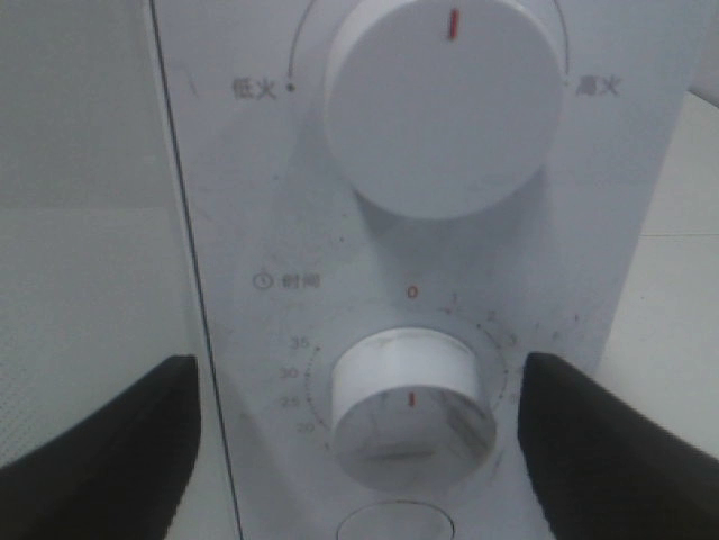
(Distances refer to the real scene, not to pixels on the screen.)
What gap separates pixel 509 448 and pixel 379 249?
74mm

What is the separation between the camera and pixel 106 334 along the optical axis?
13.0 cm

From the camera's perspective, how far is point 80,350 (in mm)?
133

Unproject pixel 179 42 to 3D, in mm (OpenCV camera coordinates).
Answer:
(-31, -35, 97)

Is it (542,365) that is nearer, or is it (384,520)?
(542,365)

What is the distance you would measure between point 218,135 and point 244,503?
110mm

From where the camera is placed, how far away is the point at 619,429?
86 mm

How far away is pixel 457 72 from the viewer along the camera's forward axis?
0.085 metres

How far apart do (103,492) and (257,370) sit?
6.0 centimetres

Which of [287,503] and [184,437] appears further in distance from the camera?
[287,503]

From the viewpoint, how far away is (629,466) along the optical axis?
3.09 inches

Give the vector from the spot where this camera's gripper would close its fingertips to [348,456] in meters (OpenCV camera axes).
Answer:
(-0.003, 0.016, 0.008)

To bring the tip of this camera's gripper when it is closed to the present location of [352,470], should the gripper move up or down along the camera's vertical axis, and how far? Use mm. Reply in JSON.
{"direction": "down", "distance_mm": 20}

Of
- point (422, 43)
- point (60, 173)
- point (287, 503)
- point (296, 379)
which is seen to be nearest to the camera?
point (422, 43)

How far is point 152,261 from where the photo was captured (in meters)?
0.120

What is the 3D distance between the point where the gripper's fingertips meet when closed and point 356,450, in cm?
1.6

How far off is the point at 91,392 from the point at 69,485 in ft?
0.247

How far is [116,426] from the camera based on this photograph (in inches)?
3.39

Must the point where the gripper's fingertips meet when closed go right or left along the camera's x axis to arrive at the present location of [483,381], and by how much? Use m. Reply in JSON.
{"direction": "right", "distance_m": 0.029}

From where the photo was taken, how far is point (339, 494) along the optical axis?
161mm

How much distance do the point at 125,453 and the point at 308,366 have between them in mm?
56

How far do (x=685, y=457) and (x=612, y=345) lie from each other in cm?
26.9

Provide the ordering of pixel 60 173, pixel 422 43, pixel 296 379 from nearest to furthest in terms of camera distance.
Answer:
pixel 422 43 → pixel 60 173 → pixel 296 379

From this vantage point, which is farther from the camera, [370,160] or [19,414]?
[19,414]

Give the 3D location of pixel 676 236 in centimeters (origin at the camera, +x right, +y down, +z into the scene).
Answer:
(24.6, -0.9, 43.9)

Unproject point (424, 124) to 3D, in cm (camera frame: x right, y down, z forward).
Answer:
(1.0, -1.9, 8.8)

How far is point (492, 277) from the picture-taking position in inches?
4.87
